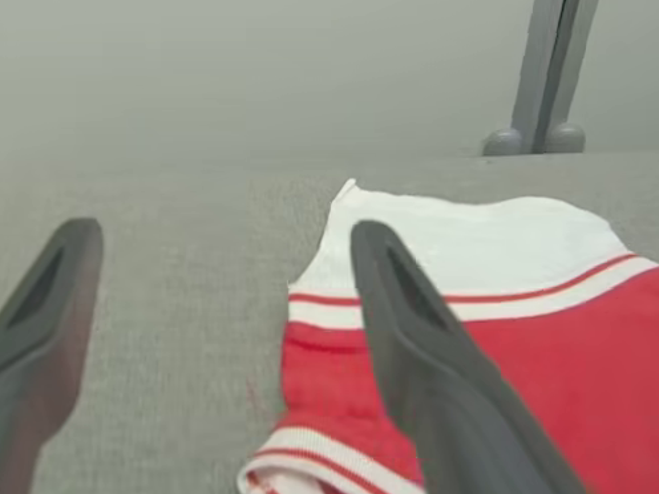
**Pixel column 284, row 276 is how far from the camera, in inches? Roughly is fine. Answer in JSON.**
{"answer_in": 12}

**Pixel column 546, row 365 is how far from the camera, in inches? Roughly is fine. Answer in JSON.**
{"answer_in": 10}

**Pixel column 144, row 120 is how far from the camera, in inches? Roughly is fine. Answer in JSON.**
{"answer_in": 27}

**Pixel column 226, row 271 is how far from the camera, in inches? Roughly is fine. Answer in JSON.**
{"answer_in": 13}

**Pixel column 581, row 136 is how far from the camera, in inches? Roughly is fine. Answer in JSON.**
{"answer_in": 30}

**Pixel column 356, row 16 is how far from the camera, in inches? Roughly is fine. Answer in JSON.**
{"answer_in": 26}

